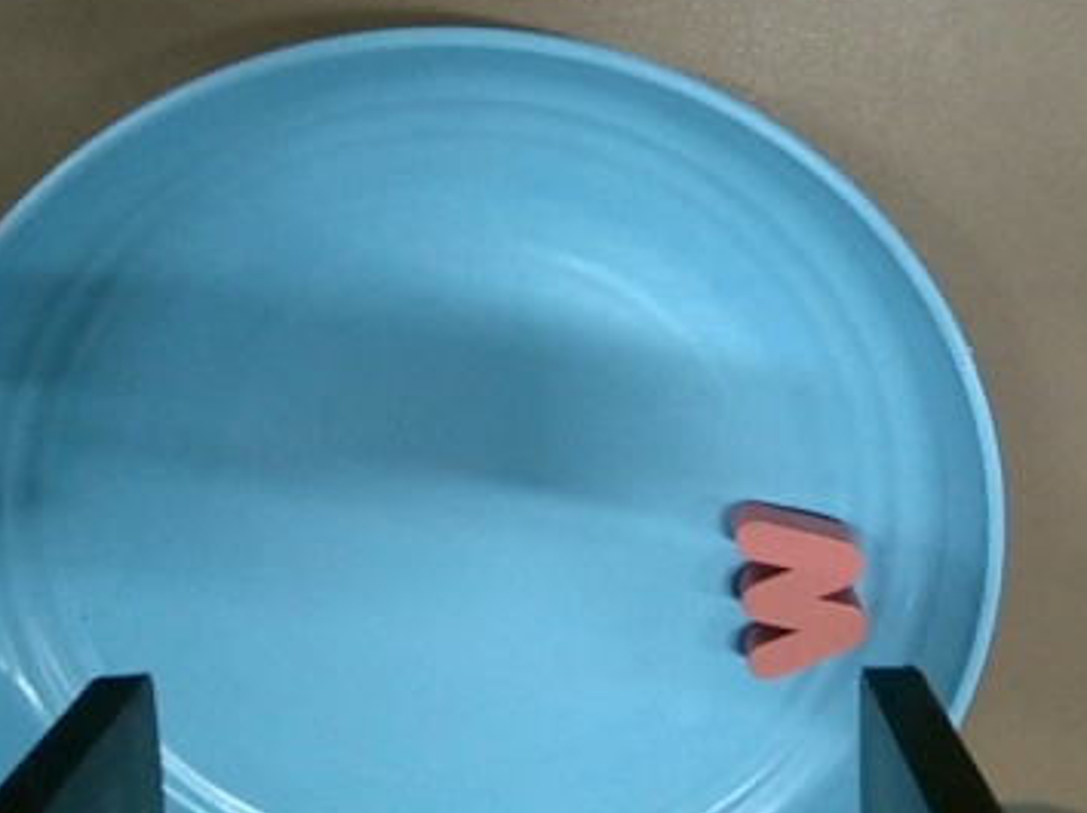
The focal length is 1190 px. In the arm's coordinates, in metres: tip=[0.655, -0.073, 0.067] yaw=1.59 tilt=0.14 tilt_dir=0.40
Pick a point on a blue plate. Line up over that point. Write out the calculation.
Blue plate: pixel (219, 437)
Going straight down, the gripper lands at: (511, 476)
Error right in the picture: about -0.054 m
Error up in the picture: about 0.011 m
Picture right, in the arm's axes = (cos(yaw), sin(yaw)) = (cos(1.59), sin(1.59)) = (-0.019, 1.000)
Picture up, in the arm's axes = (-sin(yaw), cos(yaw)) = (-1.000, -0.019)
Move = error right * picture right + error up * picture up = -0.054 * (-0.019, 1.000) + 0.011 * (-1.000, -0.019) = (-0.010, -0.054) m
New position = tip + move = (0.655, -0.073) + (-0.010, -0.054) = (0.645, -0.127) m
Distance to move = sqrt((-0.010)^2 + (-0.054)^2) = 0.055 m
Lined up to begin with (within 0.02 m)? 0.055 >= 0.02, so no
